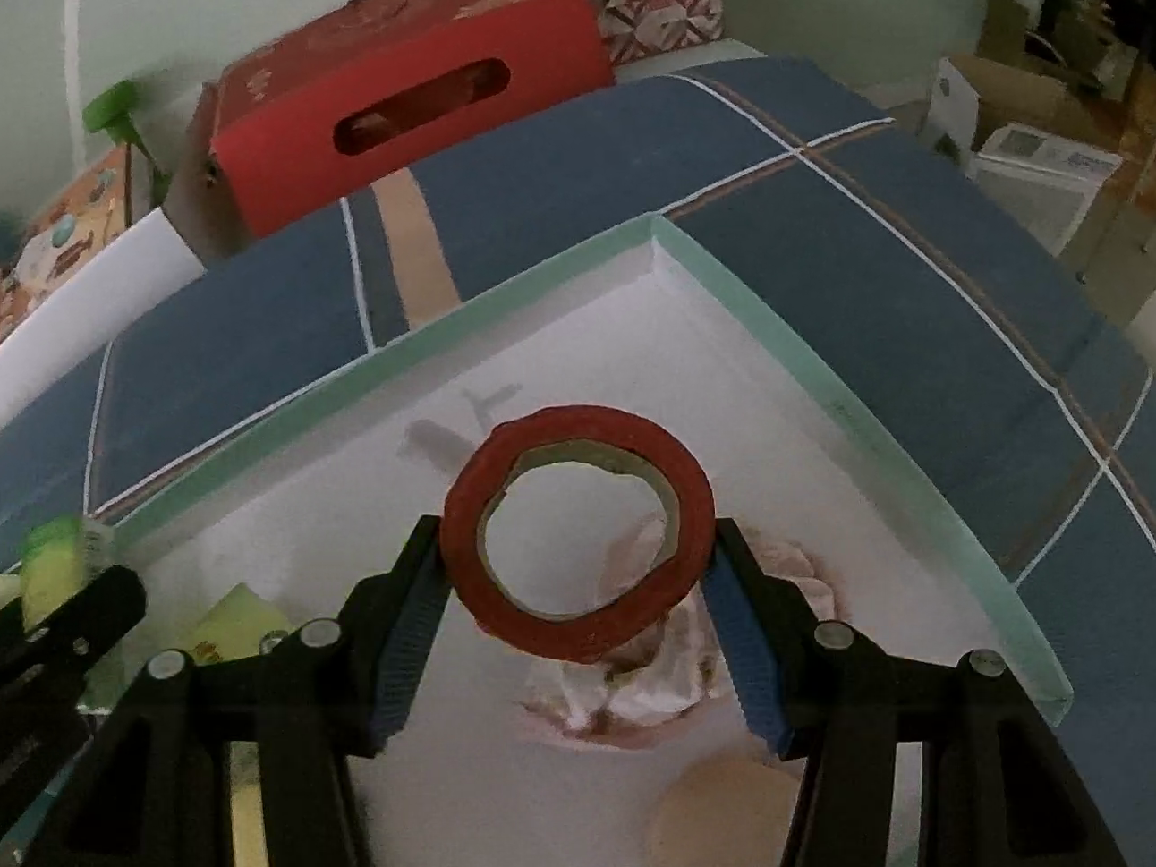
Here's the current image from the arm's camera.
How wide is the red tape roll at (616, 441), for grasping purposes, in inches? Just about 2.0in.
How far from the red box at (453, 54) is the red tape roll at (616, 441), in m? It's about 0.386m.
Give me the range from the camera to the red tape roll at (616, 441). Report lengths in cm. 11.4cm.
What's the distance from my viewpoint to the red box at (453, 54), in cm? Close to 37.0cm.
